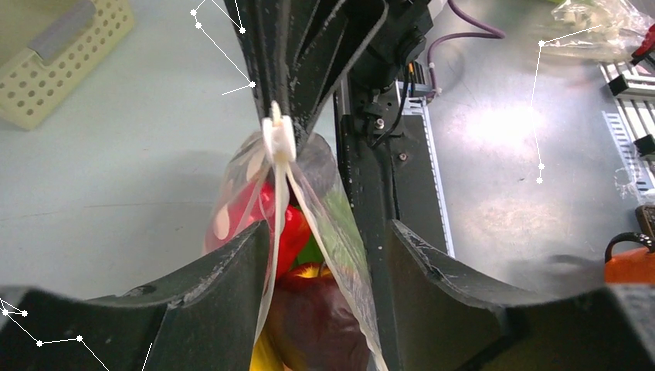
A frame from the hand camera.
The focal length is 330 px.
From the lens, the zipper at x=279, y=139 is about 0.115 meters away.
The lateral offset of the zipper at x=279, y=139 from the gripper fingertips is 0.016 meters to the left.
